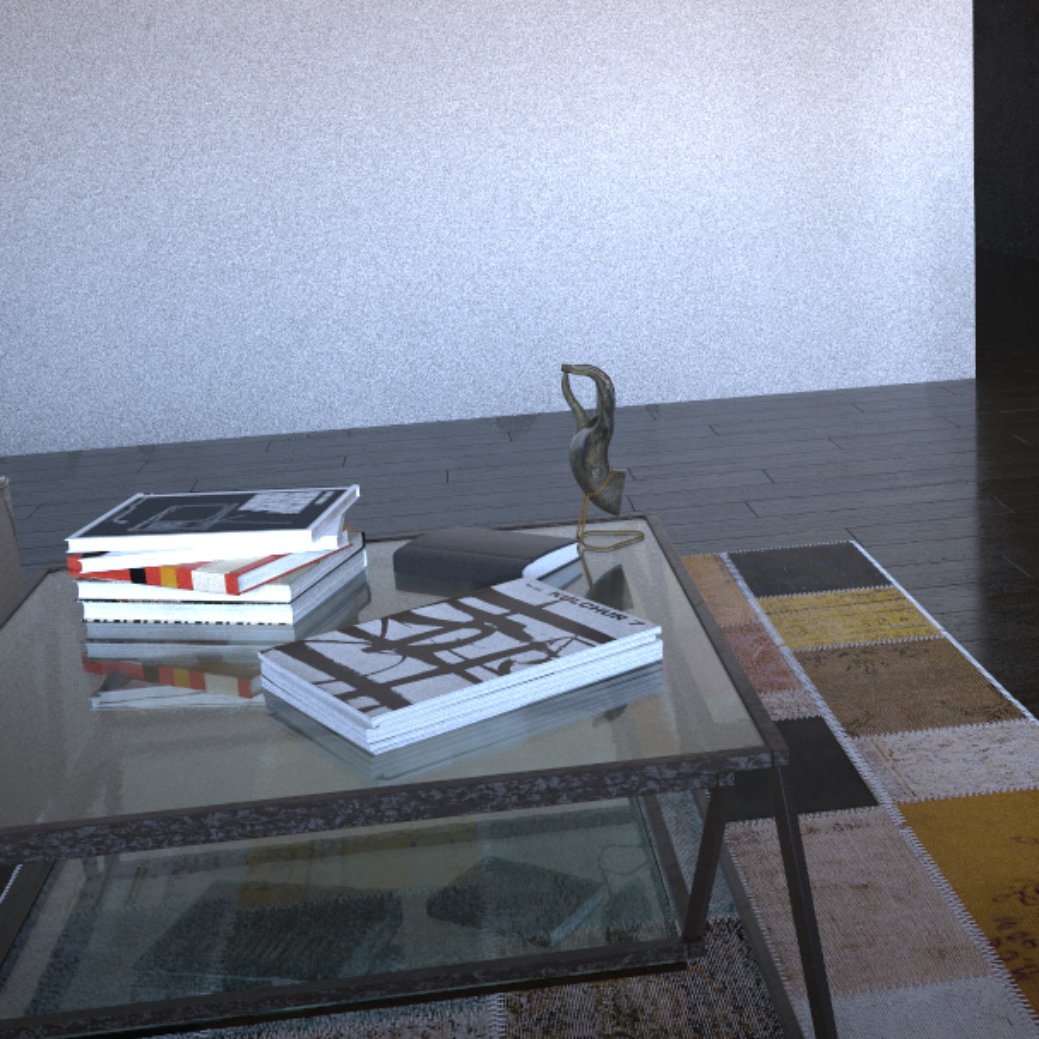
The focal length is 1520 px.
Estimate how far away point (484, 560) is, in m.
1.742
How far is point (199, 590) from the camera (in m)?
1.692
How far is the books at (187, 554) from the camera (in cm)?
169.1
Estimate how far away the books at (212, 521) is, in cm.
168.8
